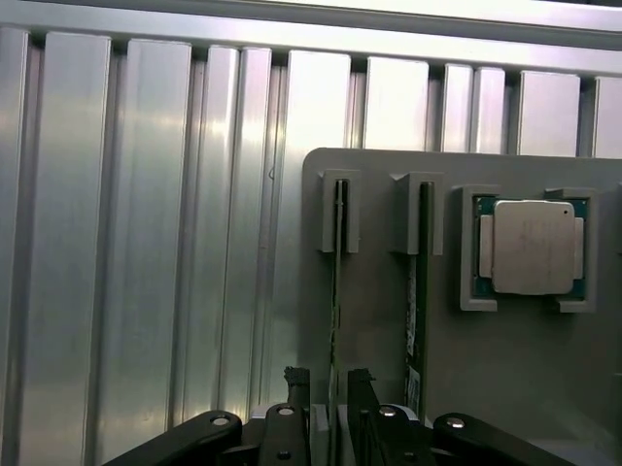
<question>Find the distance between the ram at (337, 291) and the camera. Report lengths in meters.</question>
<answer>Depth: 0.165 m.</answer>
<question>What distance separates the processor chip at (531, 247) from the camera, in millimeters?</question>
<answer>It's roughly 173 mm from the lens.</answer>
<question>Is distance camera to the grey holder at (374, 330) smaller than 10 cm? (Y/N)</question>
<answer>N</answer>
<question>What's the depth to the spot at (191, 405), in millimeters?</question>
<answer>About 188 mm.</answer>
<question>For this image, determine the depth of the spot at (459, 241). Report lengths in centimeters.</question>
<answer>It's roughly 18.1 cm from the lens.</answer>
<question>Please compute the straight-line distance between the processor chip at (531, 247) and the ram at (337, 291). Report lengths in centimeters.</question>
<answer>It's about 9.1 cm.</answer>
